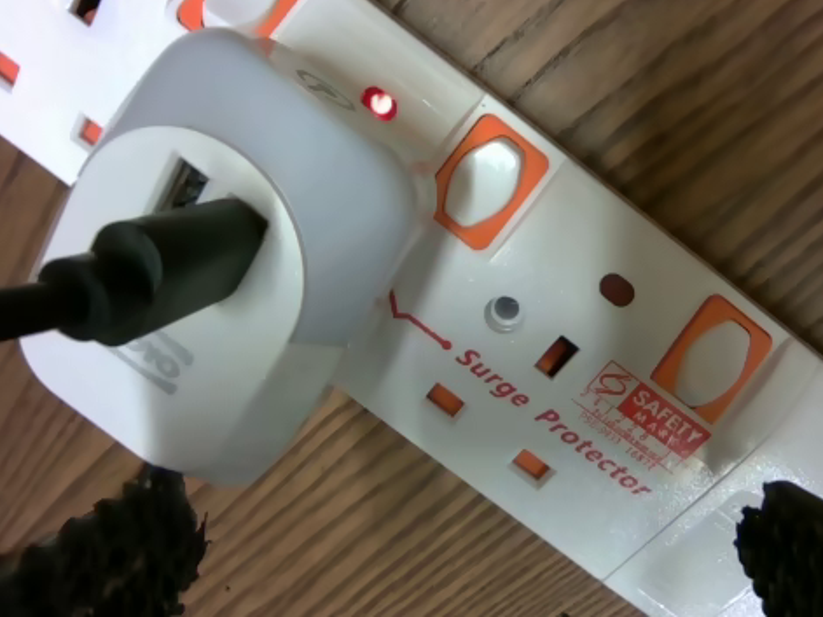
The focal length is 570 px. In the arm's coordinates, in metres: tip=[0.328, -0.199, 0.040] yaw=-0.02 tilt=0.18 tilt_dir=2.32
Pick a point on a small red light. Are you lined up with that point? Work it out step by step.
Small red light: at (387, 109)
Where the gripper would land: (496, 443)
Error right in the picture ≈ -0.020 m
Error up in the picture ≈ 0.064 m
Picture right, in the arm's axes = (cos(yaw), sin(yaw)) = (cos(-0.02), sin(-0.02)) = (1.000, -0.020)
Picture up, in the arm's axes = (-sin(yaw), cos(yaw)) = (0.020, 1.000)
Move = error right × picture right + error up × picture up = -0.020 × (1.000, -0.020) + 0.064 × (0.020, 1.000) = (-0.019, 0.064) m
Target = tip + move = (0.328, -0.199) + (-0.019, 0.064) = (0.309, -0.135) m
Length of the move = √((-0.019)² + 0.064²) = 0.067 m
Lined up (within 0.02 m)? 0.067 ≥ 0.02, so no
